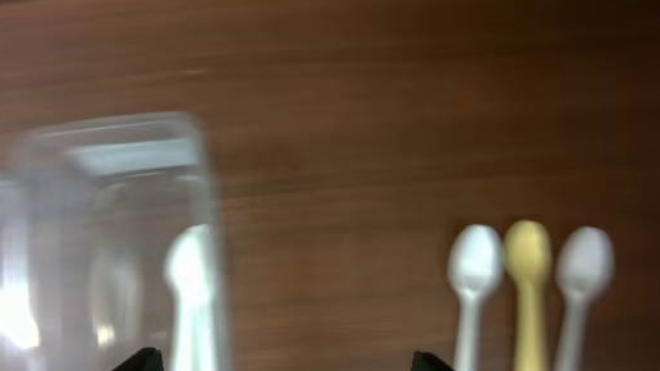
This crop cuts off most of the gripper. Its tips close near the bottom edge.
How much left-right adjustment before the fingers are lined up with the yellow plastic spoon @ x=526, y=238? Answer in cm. 20.9 centimetres to the right.
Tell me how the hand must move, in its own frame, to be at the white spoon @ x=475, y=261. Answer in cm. 16.1 centimetres to the right; 11.1 centimetres down; 23.7 centimetres forward.
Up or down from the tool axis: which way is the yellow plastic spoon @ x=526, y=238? Down.
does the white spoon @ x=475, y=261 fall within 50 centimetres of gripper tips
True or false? True.
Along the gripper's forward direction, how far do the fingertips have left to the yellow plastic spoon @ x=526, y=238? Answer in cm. 25.0 centimetres.
